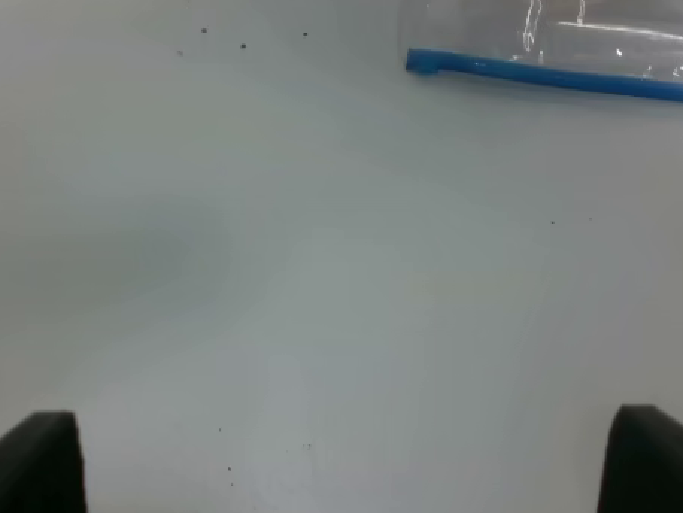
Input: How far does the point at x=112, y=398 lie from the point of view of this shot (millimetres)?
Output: 373 mm
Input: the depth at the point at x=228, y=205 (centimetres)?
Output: 43.0 cm
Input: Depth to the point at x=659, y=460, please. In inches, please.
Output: 4.1 in
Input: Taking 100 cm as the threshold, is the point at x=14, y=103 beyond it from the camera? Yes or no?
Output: no
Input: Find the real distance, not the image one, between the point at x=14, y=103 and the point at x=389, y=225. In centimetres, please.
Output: 20.1 cm
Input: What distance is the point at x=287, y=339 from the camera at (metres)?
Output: 0.391 m
